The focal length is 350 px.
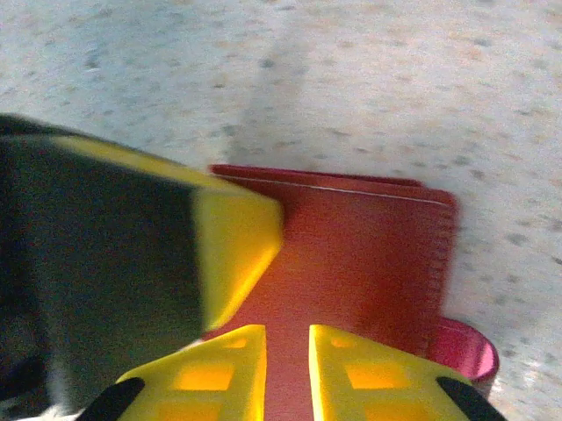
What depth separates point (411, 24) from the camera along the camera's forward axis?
0.097 m

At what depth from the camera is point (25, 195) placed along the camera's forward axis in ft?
0.197

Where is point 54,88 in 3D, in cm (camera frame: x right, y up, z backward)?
(-10.4, 5.7, -15.4)

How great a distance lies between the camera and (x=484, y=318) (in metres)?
0.102

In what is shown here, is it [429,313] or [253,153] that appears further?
[253,153]

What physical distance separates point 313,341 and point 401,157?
0.060 m

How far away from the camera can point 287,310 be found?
0.376 ft

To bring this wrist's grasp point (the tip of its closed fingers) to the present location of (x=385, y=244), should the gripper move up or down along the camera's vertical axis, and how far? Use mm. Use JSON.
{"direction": "up", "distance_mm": 26}

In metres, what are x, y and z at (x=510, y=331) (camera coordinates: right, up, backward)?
(0.067, -0.034, -0.100)

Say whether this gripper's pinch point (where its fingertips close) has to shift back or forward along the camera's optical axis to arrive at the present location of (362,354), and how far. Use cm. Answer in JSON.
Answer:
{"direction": "back", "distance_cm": 2.1}

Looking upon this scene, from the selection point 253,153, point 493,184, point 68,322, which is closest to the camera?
point 68,322

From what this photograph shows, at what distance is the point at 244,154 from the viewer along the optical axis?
0.123 metres

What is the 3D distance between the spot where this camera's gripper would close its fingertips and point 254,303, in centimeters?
2.8

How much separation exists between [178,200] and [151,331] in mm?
30

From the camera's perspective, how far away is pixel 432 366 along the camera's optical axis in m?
0.067

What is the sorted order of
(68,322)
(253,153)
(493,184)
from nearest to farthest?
1. (68,322)
2. (493,184)
3. (253,153)

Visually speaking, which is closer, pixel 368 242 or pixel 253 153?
pixel 368 242

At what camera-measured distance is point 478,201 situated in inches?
3.86

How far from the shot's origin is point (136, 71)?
0.445 feet

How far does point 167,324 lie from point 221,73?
0.088 m

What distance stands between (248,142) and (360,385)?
0.084m

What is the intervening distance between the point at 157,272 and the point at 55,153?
0.030 metres

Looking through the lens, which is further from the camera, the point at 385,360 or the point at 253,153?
the point at 253,153

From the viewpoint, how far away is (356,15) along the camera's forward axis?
0.102m

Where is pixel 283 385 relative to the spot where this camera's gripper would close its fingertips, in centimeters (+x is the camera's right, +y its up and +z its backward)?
(-0.1, -2.7, -2.9)

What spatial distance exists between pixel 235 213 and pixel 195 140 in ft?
0.191

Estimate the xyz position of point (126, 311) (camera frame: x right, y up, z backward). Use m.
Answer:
(-0.033, -0.021, -0.072)
